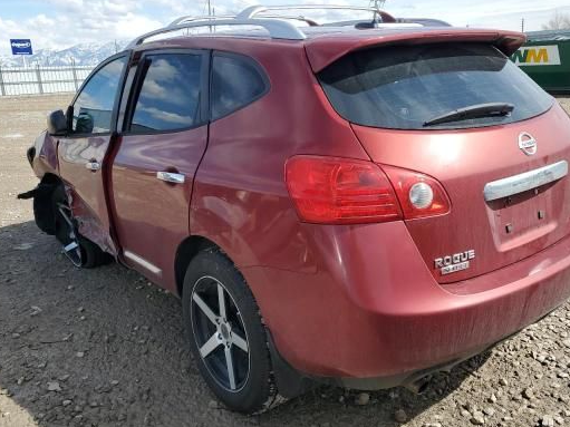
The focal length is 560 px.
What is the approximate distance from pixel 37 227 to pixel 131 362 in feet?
11.4

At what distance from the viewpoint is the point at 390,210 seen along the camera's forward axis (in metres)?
2.02

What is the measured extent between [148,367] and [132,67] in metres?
1.87

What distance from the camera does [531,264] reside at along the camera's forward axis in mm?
2324

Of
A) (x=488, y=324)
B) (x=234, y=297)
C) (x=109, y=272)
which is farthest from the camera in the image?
(x=109, y=272)

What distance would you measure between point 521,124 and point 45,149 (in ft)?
13.2

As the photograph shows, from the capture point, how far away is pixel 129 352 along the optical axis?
3.47 m

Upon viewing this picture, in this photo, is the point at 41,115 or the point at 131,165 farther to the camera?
the point at 41,115

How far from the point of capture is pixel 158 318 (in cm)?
389

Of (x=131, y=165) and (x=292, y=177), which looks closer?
(x=292, y=177)

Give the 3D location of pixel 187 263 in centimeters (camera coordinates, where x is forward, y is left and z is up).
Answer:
(305, 53, -27)

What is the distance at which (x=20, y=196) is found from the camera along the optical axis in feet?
17.4

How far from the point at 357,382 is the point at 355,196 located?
2.42ft

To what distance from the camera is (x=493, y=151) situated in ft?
7.30

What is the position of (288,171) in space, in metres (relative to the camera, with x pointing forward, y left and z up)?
(2.18, -0.01, 0.16)

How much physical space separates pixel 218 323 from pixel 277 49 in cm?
134

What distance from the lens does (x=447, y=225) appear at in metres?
2.09

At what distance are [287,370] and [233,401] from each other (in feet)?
1.56

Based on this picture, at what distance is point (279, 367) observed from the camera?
7.92 ft

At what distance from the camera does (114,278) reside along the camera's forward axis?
4634 millimetres

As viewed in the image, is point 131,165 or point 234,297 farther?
point 131,165

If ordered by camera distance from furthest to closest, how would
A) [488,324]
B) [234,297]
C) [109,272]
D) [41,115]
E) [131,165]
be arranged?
[41,115] > [109,272] > [131,165] > [234,297] > [488,324]

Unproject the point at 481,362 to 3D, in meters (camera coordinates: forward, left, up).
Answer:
(3.07, -1.10, -0.83)
